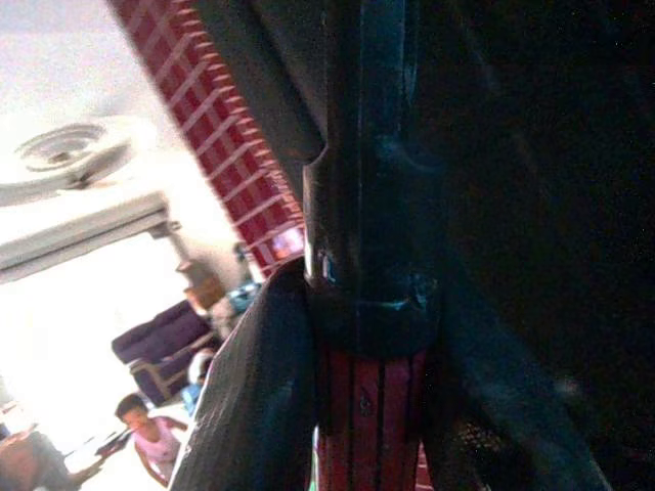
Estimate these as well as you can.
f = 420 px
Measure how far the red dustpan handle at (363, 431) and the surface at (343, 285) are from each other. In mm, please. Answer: 26
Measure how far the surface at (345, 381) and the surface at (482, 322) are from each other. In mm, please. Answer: 24
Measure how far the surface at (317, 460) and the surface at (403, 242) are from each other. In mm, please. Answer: 51
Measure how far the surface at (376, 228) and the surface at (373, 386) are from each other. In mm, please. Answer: 25
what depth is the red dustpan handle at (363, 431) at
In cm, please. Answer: 7.0
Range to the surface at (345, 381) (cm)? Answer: 6.8
